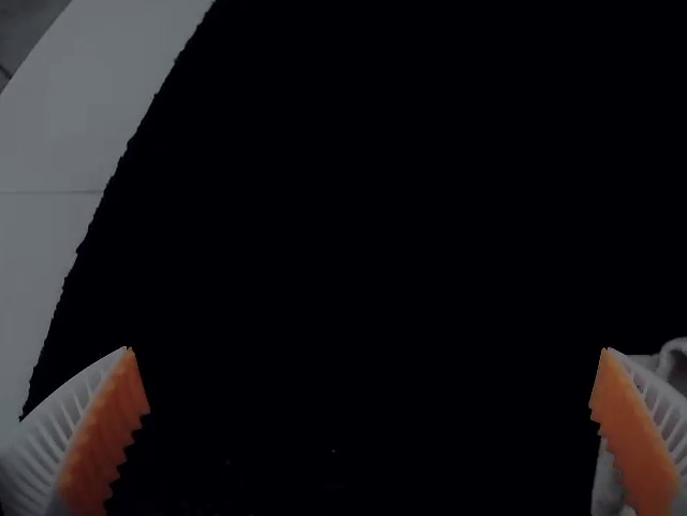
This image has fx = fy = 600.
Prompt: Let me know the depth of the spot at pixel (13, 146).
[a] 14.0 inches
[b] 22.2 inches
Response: [a]

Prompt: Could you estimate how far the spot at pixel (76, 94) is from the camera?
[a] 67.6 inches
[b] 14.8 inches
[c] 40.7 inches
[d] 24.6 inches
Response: [b]

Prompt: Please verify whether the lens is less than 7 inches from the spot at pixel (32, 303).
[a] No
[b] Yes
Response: [a]

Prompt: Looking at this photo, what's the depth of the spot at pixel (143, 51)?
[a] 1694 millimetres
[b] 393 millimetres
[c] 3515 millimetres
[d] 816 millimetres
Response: [b]

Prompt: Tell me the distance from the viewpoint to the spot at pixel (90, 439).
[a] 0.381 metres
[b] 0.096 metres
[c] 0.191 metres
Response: [b]

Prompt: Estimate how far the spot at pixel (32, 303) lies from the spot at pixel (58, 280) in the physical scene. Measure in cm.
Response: 2.2 centimetres

